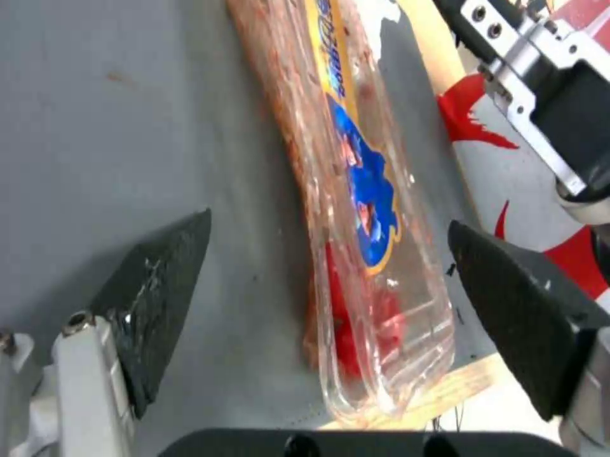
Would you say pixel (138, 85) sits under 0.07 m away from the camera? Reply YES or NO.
NO
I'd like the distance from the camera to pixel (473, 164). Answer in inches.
16.4 in
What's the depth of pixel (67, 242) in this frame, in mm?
93 mm
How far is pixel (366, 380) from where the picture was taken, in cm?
11.3 cm
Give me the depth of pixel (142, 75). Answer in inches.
5.0 in
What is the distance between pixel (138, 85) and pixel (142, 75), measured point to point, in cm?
0.4 cm
